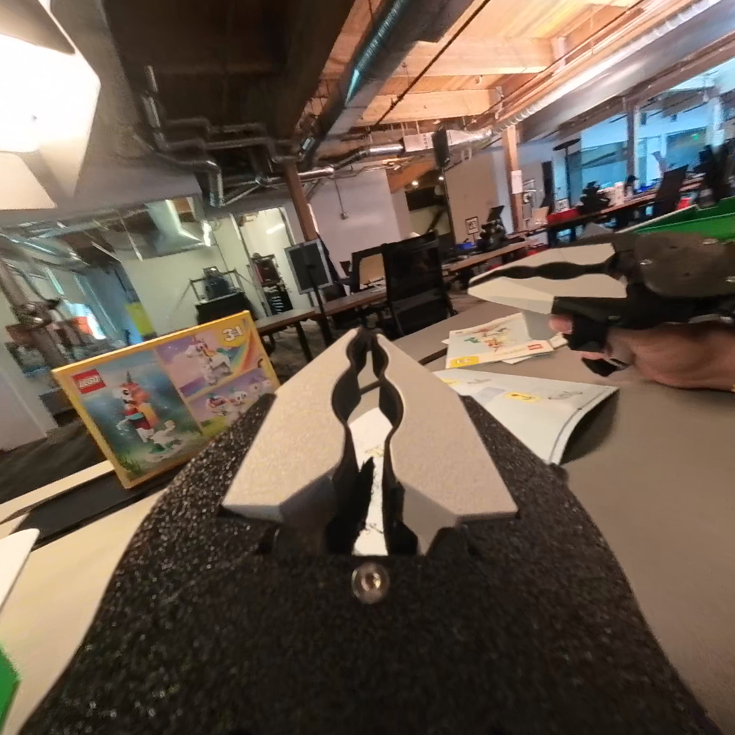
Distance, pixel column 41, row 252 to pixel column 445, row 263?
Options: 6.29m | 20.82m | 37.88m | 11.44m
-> 6.29m
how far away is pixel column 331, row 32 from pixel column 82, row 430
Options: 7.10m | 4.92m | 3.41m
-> 4.92m
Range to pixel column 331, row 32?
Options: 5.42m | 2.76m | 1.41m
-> 2.76m
